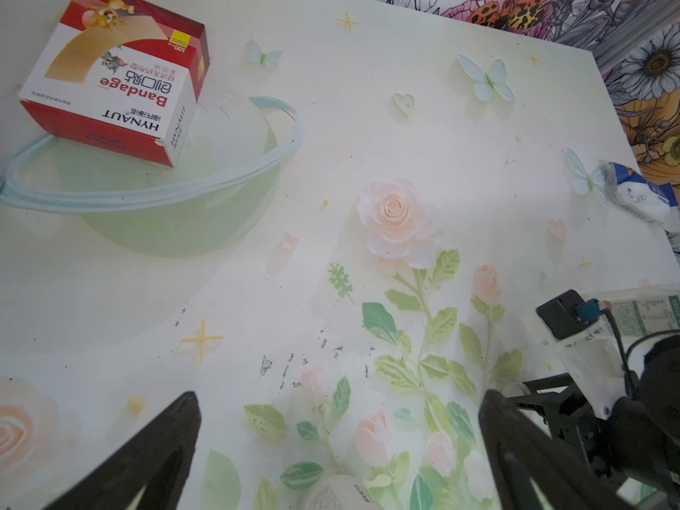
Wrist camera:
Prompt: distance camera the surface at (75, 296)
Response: About 9.4 in

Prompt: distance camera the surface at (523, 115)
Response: About 18.9 in

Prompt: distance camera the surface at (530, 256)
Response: About 16.0 in

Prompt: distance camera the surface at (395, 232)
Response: About 13.7 in

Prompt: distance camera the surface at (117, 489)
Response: About 2.5 in

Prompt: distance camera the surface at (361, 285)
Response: About 12.5 in

